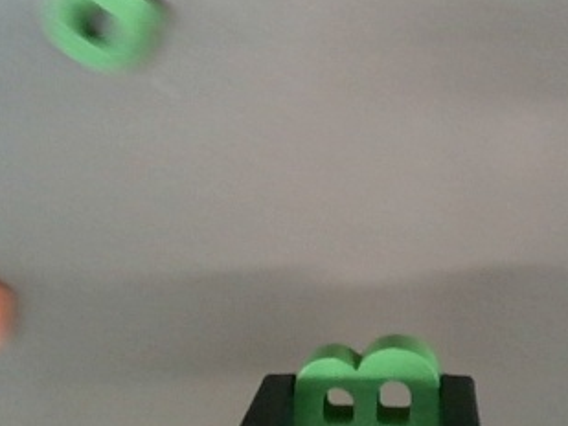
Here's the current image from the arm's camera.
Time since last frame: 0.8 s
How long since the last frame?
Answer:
It has been 0.8 s since the last frame.
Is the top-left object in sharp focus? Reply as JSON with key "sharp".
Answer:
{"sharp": false}
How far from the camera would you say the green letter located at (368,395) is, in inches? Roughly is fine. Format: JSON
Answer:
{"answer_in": 6}
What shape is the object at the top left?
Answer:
It is a rounded ring with a hole in the middle.
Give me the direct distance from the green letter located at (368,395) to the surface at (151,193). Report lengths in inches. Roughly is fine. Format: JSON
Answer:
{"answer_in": 4}
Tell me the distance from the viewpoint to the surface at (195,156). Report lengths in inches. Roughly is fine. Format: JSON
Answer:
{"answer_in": 8}
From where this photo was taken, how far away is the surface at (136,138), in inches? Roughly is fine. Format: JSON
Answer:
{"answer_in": 8}
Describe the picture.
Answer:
A black gripper holds a green piece with two holes above a plain greyish surface, with a blurry green ring-shaped object at the top left and a bit of something orange at the left edge.
